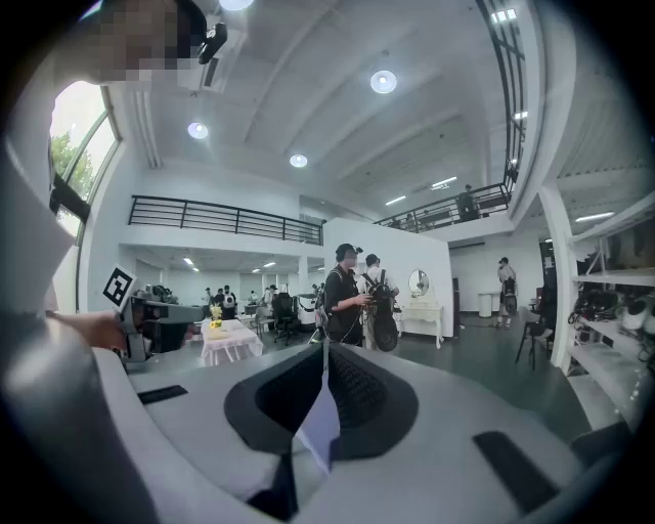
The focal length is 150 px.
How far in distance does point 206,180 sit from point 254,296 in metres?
5.182

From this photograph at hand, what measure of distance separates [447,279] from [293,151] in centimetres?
585.9

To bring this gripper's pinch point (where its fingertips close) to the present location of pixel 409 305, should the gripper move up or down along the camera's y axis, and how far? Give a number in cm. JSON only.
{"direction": "down", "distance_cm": 84.6}

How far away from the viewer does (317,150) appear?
457.5 cm

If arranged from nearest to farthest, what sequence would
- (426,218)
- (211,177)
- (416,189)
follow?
(211,177)
(426,218)
(416,189)

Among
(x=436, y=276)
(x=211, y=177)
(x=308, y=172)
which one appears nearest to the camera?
(x=436, y=276)

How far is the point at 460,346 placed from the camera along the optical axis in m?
2.145

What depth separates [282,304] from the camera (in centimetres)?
365.8

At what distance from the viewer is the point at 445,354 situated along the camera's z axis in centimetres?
202.0

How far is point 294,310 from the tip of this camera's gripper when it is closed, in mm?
4280

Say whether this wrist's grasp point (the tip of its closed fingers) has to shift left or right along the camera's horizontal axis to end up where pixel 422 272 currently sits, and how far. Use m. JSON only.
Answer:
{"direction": "right", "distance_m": 2.034}

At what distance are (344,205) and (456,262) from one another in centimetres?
488.1

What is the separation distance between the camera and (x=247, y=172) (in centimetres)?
410.7

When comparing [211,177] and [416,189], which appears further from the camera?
[416,189]

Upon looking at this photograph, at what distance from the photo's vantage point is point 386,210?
7717 mm

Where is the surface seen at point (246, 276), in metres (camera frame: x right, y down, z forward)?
(-3.843, 0.570, 6.675)

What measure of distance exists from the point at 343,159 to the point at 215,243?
5.100 metres

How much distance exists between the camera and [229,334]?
61.28 inches

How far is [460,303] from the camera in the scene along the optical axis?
3.865 m

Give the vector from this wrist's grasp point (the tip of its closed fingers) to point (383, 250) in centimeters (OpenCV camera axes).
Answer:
(136.9, -41.1, 357.2)

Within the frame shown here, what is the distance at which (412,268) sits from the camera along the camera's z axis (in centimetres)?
316.4

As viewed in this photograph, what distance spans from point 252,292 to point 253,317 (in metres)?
3.370

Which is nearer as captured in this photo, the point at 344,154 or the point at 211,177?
the point at 211,177

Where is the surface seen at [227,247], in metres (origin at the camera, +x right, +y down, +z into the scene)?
(-2.555, -0.445, 3.486)

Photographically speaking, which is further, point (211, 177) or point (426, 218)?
point (426, 218)

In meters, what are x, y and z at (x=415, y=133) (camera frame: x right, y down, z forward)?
(2.771, -4.202, 3.637)

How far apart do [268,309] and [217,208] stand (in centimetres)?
306.4
